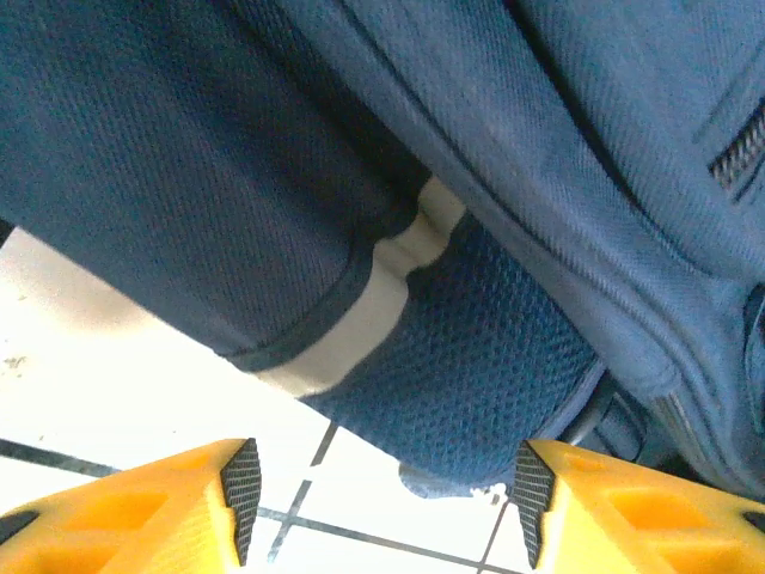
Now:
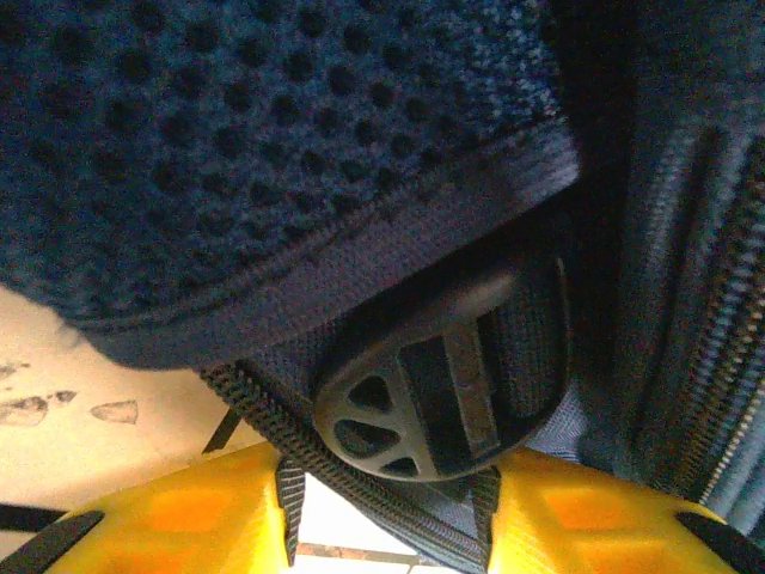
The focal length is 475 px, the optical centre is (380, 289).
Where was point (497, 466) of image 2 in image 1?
on the gripper
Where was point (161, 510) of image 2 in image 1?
on the gripper
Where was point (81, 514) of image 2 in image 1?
on the gripper
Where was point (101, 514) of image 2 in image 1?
on the gripper
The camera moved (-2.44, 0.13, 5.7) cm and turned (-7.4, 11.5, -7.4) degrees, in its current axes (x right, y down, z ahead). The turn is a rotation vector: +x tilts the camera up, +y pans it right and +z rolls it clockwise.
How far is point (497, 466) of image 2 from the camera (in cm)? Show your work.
Same point in image 1: it moves with the camera, so can't triangulate
Depth ≈ 7.8 cm
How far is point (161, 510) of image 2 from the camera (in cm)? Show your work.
Same point in image 1: it moves with the camera, so can't triangulate
Depth ≈ 6.7 cm
